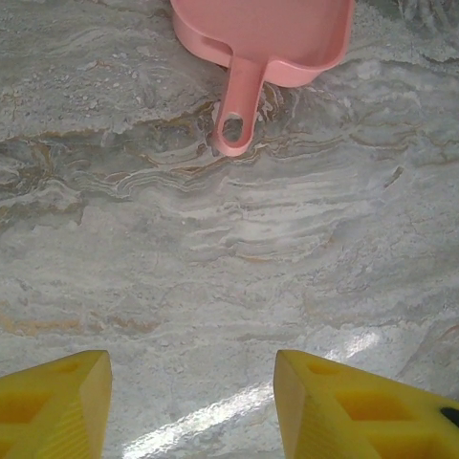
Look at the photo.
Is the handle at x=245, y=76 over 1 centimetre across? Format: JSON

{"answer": true}

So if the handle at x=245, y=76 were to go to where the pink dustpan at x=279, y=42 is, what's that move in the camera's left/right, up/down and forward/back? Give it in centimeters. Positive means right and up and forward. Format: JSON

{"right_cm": 3.4, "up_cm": 4.4, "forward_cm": 4.1}

